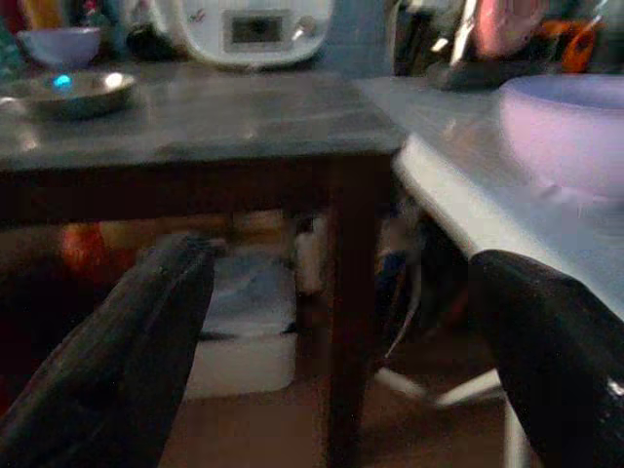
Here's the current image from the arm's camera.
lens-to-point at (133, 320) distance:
65 millimeters
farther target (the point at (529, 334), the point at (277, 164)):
the point at (277, 164)
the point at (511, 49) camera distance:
652 millimeters
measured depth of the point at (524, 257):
90 millimeters
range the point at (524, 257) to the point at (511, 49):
701 millimeters
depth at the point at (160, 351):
68 millimeters
